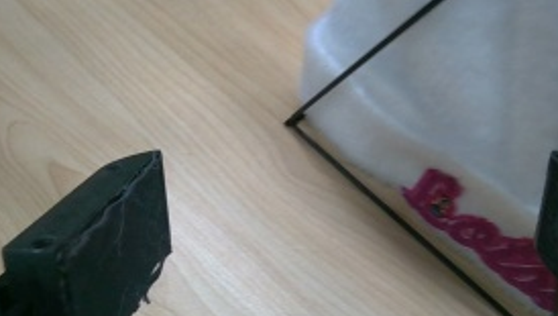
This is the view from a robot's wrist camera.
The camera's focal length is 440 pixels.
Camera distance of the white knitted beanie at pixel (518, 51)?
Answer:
16.2 cm
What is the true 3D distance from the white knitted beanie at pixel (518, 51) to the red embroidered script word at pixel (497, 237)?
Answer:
9.1 cm
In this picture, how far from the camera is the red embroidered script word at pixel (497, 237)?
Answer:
20.5 cm
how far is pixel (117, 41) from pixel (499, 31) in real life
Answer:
26.1 cm
